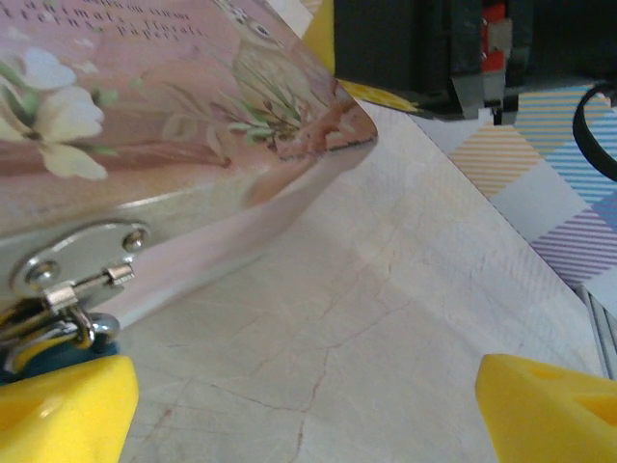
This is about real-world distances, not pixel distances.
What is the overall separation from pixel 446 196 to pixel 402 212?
0.12 m

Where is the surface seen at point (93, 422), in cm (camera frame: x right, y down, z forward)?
(-4.2, 3.8, 7.6)

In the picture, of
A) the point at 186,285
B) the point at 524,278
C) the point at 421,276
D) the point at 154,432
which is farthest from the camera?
the point at 524,278

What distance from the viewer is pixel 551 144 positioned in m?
0.50

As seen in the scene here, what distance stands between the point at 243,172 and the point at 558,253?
1.951 feet

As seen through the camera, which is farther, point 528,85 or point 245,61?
point 528,85

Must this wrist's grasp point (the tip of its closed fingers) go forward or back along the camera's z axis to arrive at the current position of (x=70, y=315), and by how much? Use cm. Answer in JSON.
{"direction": "back", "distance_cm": 2.0}

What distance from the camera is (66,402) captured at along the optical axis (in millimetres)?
67

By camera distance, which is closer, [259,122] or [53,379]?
[53,379]

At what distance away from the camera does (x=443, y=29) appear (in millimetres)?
142

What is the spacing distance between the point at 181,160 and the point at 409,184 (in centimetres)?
32.3

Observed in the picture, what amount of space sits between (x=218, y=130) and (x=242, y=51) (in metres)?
0.04

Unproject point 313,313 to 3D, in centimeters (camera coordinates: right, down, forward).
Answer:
(0.5, 4.1, 19.3)

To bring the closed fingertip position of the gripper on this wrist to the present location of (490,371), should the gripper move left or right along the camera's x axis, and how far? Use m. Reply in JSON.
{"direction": "right", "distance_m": 0.043}

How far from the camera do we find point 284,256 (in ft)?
0.67

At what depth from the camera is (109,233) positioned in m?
0.06

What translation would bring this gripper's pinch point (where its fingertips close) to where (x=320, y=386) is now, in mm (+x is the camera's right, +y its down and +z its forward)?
(7, 34, 76)

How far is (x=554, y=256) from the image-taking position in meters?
0.54

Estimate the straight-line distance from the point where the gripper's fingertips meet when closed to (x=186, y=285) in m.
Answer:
0.07

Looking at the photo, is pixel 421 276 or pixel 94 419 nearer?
pixel 94 419

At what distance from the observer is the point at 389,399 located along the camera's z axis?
18.9 cm

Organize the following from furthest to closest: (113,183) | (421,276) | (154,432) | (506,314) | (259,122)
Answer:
(506,314), (421,276), (154,432), (259,122), (113,183)

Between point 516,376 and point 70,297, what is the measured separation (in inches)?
3.48

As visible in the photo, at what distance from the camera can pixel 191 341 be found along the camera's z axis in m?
0.15

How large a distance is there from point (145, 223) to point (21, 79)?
0.103 feet

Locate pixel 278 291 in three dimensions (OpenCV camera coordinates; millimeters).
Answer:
(-12, 29, 188)

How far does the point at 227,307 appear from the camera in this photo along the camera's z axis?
0.539 feet
